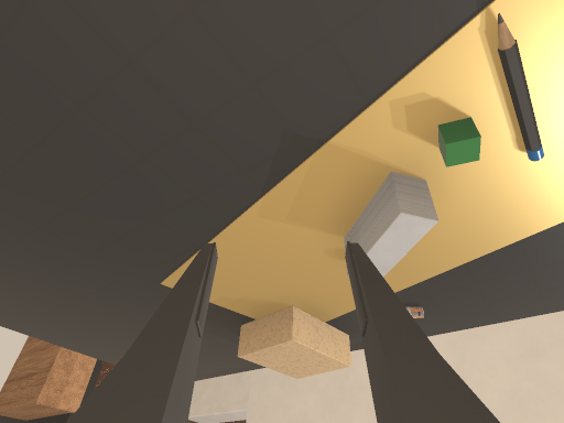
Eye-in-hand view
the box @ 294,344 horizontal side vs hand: Right.
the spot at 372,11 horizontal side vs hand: Right.
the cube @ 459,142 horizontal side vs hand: Right.
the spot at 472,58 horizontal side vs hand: Right.
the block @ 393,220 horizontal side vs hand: Right.
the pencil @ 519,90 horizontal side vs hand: Right.
